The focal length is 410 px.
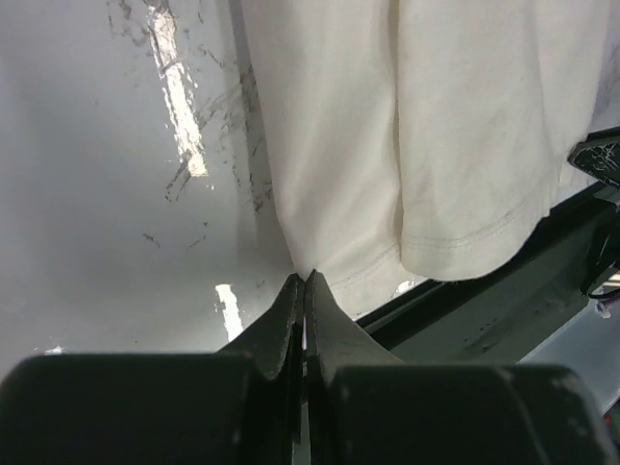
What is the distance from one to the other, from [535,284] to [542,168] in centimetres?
14.0

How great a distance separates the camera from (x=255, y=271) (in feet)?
0.482

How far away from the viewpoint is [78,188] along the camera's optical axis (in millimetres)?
102

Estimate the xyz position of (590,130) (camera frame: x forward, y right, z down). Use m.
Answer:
(0.248, 0.172, -0.062)

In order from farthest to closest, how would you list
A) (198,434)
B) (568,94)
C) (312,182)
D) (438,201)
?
(568,94)
(438,201)
(312,182)
(198,434)

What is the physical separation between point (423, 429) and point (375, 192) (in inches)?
4.99

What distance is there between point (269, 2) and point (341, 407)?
104 millimetres

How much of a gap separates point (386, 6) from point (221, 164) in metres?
0.070

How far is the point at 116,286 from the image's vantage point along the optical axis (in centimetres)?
11.9

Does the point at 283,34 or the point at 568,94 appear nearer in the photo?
the point at 283,34

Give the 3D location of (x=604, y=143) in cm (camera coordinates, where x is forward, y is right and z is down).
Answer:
(21.3, 15.6, -4.7)

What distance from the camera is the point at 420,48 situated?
0.133 meters

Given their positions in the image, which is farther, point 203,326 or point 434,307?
point 434,307

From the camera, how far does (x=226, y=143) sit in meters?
0.120

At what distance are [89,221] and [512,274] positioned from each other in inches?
9.95

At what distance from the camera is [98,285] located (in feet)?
0.380

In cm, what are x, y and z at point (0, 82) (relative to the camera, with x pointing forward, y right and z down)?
(8.5, -6.5, -3.2)

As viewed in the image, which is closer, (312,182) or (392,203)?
(312,182)

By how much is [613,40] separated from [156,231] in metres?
0.254

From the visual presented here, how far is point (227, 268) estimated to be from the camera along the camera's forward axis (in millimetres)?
139

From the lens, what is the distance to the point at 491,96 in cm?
15.3

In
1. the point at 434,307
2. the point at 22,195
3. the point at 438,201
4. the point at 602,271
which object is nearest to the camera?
the point at 22,195

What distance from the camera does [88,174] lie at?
10.2 cm
